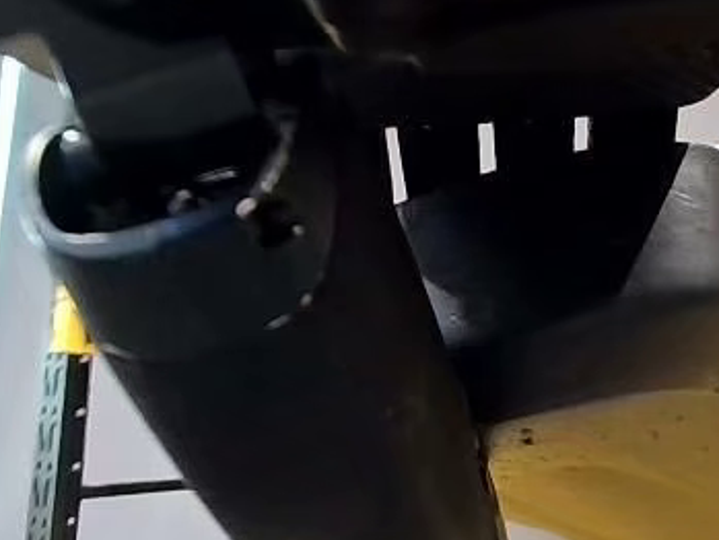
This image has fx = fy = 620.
Input: Estimate depth: the spot at pixel (413, 291).
Output: 68 millimetres
Input: Can you tell how far the spot at pixel (435, 40) is from the camera?
Output: 54 millimetres
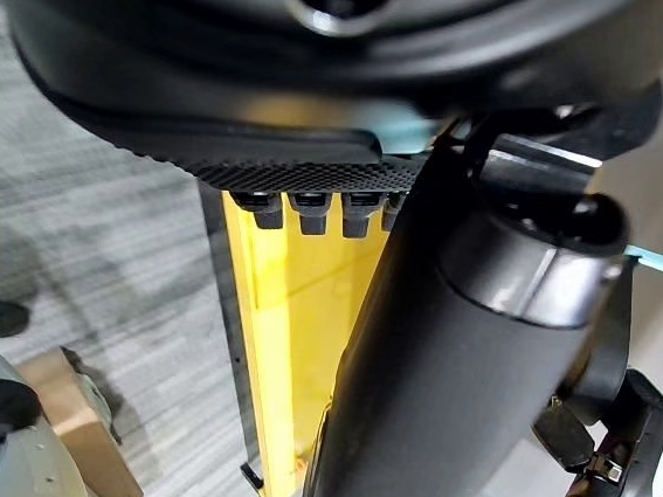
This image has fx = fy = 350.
Input: Estimate depth: the spot at pixel (122, 281).
Output: 693 millimetres
Input: Can you tell how far the spot at pixel (275, 337) is from the camera?
Output: 767 millimetres
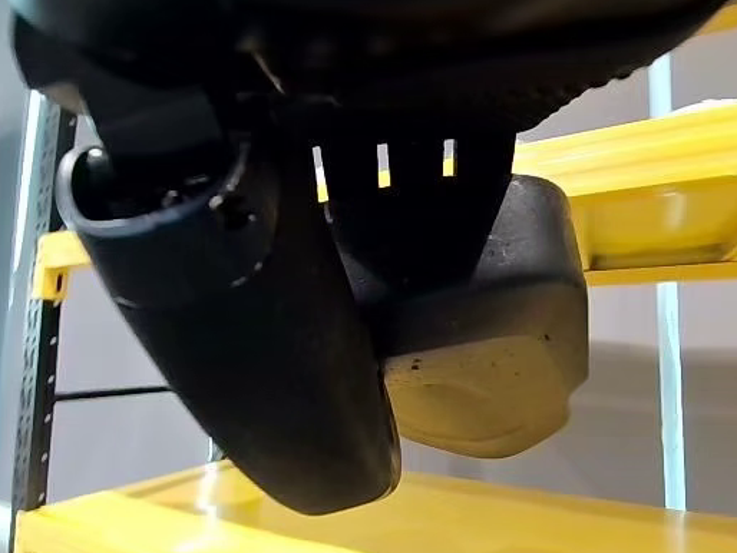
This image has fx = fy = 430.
Input: Estimate depth: the spot at pixel (525, 360).
Output: 95 millimetres
Input: Can you tell how far the spot at pixel (727, 109) is from the camera?
Output: 280 millimetres
